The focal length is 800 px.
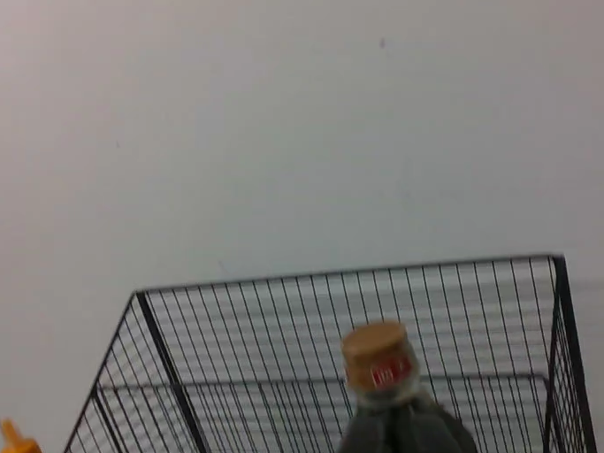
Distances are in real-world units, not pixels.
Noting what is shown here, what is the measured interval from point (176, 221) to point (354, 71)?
0.749 feet

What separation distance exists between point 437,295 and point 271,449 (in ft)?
0.859

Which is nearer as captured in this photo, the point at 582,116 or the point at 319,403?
the point at 582,116

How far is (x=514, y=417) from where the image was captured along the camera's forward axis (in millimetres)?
666

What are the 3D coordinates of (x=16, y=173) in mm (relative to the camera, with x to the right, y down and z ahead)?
(-267, -48, 784)

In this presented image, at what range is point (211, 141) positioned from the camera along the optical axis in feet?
2.225

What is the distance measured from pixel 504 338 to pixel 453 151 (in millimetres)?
164

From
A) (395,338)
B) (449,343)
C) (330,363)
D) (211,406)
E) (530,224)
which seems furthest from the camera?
(211,406)

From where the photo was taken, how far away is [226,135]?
670mm

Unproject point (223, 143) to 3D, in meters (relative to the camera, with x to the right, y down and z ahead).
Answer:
(-0.064, -0.068, 0.674)

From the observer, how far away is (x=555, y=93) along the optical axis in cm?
54.7

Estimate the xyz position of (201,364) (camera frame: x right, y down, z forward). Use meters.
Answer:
(-0.098, 0.135, 0.788)

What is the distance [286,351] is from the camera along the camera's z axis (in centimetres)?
73.9

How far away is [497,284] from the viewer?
0.624 metres

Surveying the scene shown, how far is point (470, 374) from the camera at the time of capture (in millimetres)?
662

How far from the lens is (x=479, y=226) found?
612 mm

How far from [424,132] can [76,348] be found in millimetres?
462

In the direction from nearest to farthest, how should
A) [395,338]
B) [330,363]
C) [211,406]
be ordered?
[395,338] → [330,363] → [211,406]

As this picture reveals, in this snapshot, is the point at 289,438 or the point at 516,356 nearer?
the point at 516,356

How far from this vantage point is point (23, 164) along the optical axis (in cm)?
77.5

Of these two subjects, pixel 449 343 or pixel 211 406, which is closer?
pixel 449 343

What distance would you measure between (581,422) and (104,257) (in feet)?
1.514

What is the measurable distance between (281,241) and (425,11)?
9.19 inches
